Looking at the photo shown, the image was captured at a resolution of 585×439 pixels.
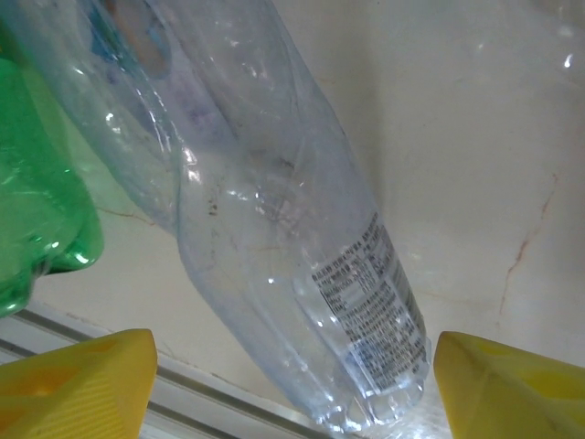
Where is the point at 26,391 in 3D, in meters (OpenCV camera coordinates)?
(-0.051, 0.033, 0.069)

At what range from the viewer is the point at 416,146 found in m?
0.115

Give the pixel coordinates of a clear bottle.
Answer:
[303,265]

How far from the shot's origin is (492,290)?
13.1 cm

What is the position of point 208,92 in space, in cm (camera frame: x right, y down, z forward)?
(-2.5, -3.9, 11.0)

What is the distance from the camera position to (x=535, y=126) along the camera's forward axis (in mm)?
106

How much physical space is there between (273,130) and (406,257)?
0.066 meters

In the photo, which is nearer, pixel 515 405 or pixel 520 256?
pixel 515 405

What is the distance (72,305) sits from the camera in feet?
0.564

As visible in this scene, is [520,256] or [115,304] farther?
[115,304]

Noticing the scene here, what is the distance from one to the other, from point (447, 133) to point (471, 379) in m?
0.071

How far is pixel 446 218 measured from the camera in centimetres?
12.2

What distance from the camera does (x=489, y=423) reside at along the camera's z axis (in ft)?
0.230

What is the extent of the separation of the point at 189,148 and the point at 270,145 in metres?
0.027

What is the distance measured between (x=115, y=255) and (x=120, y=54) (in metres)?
0.083

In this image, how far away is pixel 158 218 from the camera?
0.141 metres

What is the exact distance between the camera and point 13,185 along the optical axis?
102mm

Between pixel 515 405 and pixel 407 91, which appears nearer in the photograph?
pixel 515 405
